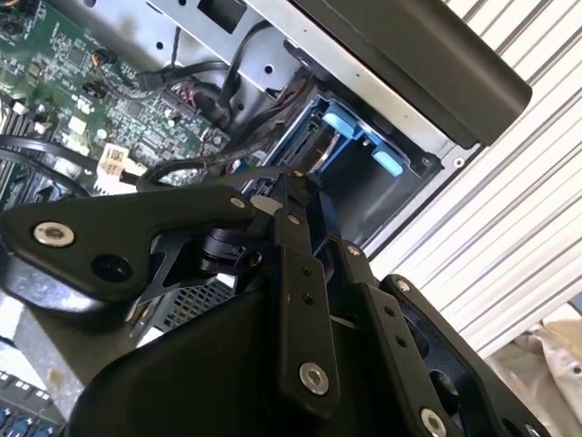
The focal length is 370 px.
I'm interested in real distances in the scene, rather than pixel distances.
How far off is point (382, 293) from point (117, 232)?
0.216 ft

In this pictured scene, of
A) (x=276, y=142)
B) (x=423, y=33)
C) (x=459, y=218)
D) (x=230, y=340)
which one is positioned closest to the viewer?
(x=230, y=340)

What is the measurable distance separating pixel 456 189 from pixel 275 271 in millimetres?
310

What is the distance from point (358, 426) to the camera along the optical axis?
66 mm

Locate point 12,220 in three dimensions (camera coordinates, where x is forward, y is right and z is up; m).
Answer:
(0.065, -0.050, 0.000)

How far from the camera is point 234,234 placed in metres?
0.103

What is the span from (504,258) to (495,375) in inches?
13.22

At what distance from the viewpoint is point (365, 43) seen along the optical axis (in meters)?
0.148

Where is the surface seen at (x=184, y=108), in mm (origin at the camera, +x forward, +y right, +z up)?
(306, -89, 92)

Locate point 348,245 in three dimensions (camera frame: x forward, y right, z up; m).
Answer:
(0.125, 0.019, -0.009)

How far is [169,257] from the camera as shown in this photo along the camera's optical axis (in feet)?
0.306

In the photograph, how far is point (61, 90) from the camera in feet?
1.010

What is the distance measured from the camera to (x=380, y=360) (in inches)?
3.01

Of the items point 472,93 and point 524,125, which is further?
point 524,125

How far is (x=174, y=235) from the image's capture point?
9.0 cm

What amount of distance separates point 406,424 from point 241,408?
0.028 meters

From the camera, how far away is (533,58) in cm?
29.8

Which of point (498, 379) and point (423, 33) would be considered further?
point (423, 33)

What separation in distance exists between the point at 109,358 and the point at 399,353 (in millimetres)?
57

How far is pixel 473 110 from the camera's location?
156mm

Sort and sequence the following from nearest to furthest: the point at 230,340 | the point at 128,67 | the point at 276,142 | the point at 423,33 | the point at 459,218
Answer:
1. the point at 230,340
2. the point at 423,33
3. the point at 276,142
4. the point at 128,67
5. the point at 459,218

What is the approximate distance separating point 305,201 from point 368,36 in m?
0.072

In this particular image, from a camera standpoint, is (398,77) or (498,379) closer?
(498,379)
